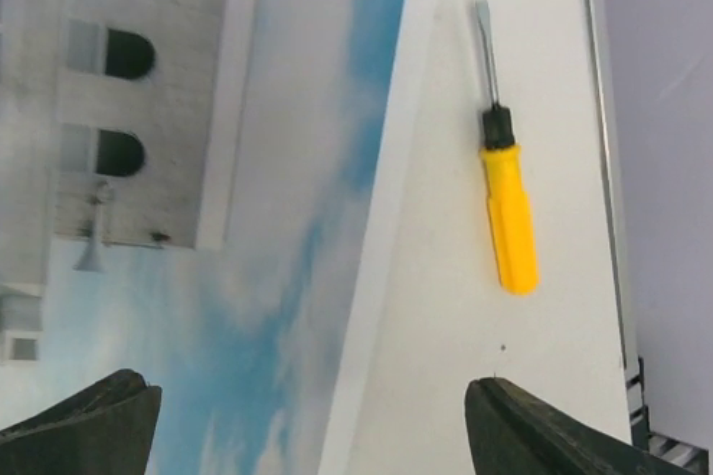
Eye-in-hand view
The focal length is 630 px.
- Do you need to move left to be aligned with the small translucent-handled screwdriver? Reply YES or NO.
= NO
- Question for the scene: gripper goes 0.37 metres ahead in its facing direction — is the small translucent-handled screwdriver still beyond it? Reply YES or NO.
= NO
